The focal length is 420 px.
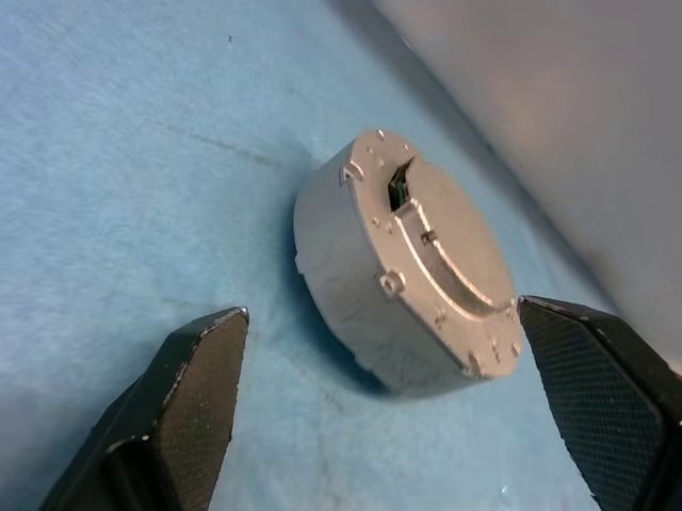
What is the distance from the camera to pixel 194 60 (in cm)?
14.8

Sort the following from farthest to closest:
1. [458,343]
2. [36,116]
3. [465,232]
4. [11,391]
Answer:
[465,232]
[458,343]
[36,116]
[11,391]

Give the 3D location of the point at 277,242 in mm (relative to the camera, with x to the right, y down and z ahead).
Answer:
(-22, -5, 142)

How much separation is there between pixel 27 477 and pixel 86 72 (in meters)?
0.10

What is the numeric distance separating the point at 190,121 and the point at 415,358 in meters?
0.10

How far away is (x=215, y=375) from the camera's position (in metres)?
0.08

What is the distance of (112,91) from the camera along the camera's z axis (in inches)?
4.62

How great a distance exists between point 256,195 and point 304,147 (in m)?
0.04

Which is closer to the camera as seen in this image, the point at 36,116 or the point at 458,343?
the point at 36,116

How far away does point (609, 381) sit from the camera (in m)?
0.07

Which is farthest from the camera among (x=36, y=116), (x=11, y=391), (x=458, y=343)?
(x=458, y=343)

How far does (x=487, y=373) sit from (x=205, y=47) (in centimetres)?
15.0

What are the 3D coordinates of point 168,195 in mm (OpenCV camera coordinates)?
(-48, -17, 117)

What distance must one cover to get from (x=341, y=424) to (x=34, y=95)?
0.403 ft

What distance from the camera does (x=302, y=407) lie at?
0.12 m

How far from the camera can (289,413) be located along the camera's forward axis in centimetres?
11.9

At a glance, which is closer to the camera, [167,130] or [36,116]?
[36,116]

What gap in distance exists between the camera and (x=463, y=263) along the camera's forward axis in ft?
0.43

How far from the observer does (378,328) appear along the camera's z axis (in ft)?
0.40

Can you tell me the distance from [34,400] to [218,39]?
0.14m

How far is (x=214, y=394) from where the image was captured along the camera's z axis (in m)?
0.08

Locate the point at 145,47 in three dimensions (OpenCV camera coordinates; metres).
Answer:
(-0.063, -0.067, 0.133)

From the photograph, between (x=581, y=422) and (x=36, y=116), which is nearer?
(x=581, y=422)
